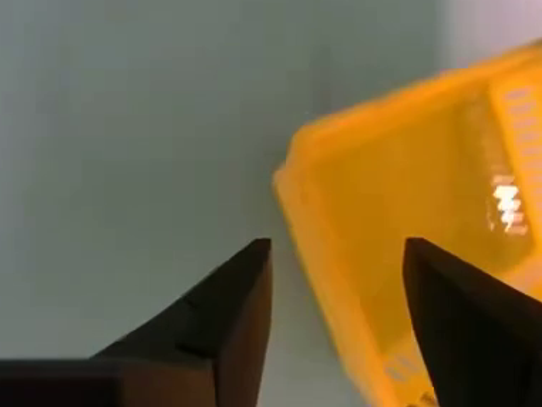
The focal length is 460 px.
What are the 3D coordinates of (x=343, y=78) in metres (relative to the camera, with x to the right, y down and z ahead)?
(0.031, -0.053, 0.195)

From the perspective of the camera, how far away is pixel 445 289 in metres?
0.08

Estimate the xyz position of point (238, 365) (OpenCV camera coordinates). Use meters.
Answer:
(-0.005, 0.025, 0.072)

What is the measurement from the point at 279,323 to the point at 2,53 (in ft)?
0.43

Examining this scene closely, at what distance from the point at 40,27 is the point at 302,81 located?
9.4cm

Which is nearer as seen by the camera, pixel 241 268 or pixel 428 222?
pixel 241 268

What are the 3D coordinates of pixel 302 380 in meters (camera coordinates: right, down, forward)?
(0.013, 0.070, 0.184)

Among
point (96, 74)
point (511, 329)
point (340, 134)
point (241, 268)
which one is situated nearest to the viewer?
point (511, 329)

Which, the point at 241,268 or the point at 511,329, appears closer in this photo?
the point at 511,329

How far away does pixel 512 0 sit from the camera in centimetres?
23.4

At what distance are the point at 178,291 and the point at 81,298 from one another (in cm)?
3.1

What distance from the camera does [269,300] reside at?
10.0 centimetres

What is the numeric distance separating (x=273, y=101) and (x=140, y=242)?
73 millimetres

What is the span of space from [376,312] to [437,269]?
0.11 metres

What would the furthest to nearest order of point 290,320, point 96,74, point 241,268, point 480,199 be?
point 480,199, point 290,320, point 96,74, point 241,268

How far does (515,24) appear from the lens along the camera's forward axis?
0.23 meters

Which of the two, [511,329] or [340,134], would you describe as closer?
[511,329]

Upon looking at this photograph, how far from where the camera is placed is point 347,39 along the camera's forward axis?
19.6cm

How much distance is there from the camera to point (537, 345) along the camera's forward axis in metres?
0.06

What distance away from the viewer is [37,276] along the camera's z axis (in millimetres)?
152

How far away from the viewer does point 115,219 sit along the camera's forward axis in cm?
16.1

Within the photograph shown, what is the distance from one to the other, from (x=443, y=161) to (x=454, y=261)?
0.13 metres

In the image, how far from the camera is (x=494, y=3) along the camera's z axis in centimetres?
22.9
